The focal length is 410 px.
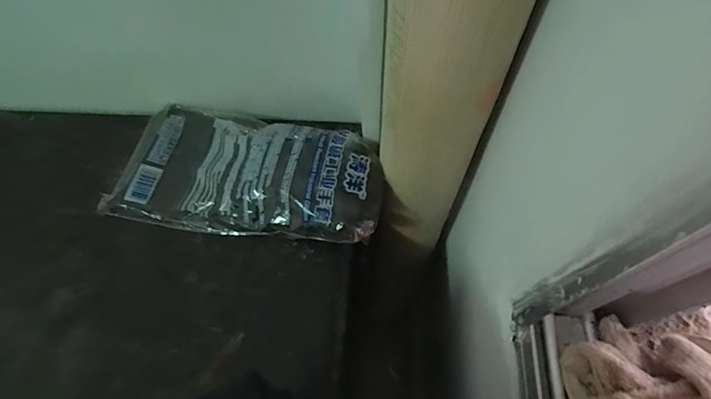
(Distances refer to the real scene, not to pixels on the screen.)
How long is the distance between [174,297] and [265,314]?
11.7 centimetres

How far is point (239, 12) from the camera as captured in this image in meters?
0.643

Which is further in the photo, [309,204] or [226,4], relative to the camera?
[226,4]

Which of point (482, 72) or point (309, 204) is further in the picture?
point (309, 204)

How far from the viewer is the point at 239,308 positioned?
1.617ft

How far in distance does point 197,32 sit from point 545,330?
21.54 inches

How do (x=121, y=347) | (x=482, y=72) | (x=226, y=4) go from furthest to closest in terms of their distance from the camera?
(x=226, y=4), (x=121, y=347), (x=482, y=72)

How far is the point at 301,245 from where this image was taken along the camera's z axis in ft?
1.732

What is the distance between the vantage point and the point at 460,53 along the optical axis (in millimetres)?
307

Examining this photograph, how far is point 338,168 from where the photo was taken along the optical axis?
49.2 centimetres

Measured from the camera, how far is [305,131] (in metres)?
0.528

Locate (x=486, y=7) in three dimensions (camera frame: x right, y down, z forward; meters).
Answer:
(0.085, -0.125, 0.270)

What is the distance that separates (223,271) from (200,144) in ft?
0.599

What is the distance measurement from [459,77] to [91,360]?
0.498 m

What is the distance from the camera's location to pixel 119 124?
0.657 m

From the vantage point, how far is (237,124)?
57.1 cm

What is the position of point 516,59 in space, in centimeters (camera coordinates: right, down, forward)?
(13.1, -11.4, 33.8)

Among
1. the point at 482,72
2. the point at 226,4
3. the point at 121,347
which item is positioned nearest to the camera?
the point at 482,72

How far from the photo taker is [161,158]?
22.29 inches

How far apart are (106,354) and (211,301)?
5.11 inches

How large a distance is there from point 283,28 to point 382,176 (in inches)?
16.34

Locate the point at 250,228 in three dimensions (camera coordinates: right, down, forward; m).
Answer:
(-0.130, 0.035, 0.513)

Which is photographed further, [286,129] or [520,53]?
[286,129]
